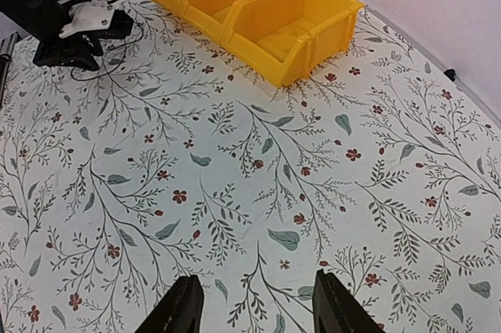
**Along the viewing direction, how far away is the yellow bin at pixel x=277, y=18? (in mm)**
453

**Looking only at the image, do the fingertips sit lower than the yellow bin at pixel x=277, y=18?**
yep

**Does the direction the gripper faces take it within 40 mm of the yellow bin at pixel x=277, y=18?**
nope

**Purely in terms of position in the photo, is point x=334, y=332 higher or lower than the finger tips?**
lower

